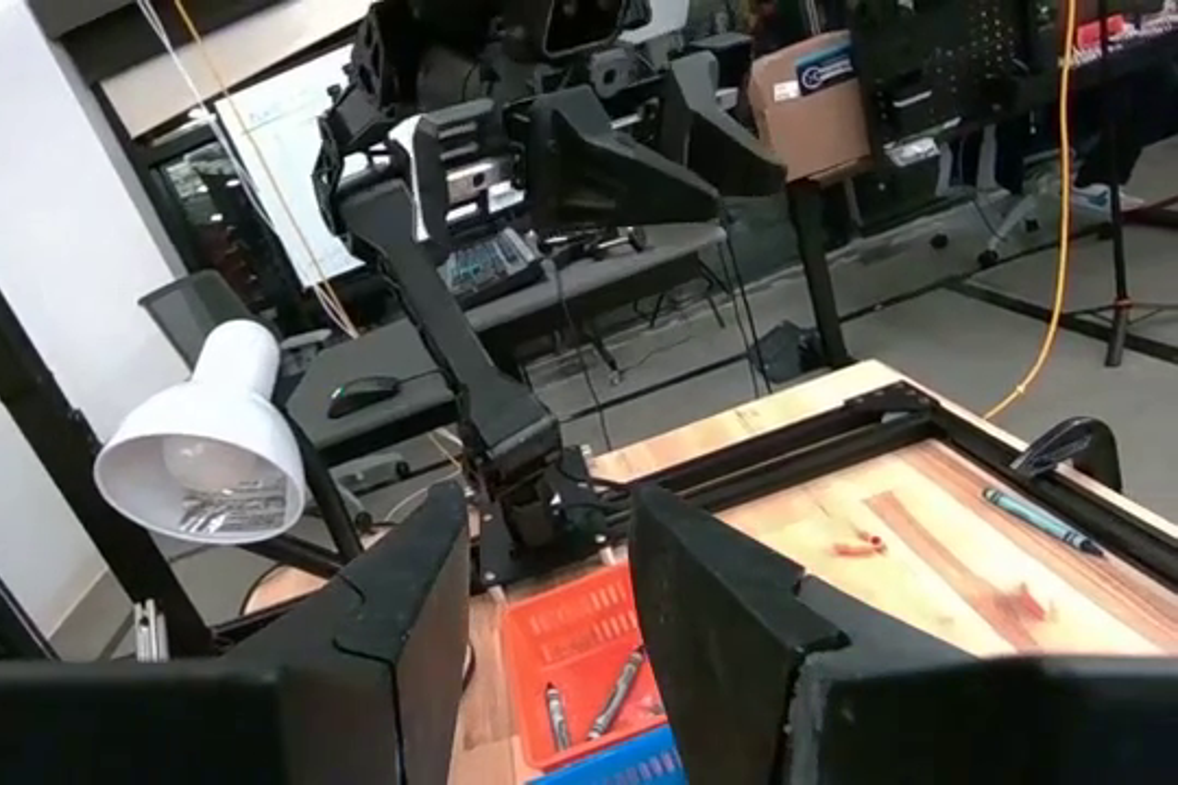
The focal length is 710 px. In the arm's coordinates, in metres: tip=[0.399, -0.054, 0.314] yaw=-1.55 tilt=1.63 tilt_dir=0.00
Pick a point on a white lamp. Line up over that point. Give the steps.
White lamp: at (197, 472)
Where the gripper would land: below the image
Gap right in the image ≈ -0.247 m
Gap up in the image ≈ 0.339 m
Image right, in the arm's axes = (cos(yaw), sin(yaw)) = (cos(-1.55), sin(-1.55)) = (0.021, -1.000)
Image up, in the arm's axes = (-sin(yaw), cos(yaw)) = (1.000, 0.021)
Move = gap right × image right + gap up × image up = -0.247 × (0.021, -1.000) + 0.339 × (1.000, 0.021) = (0.334, 0.254) m
Goal = tip + move = (0.399, -0.054) + (0.334, 0.254) = (0.733, 0.200) m
Length of the move = √(0.334² + 0.254²) = 0.420 m
Lined up to begin with (within 0.02 m)? 0.420 ≥ 0.02, so no
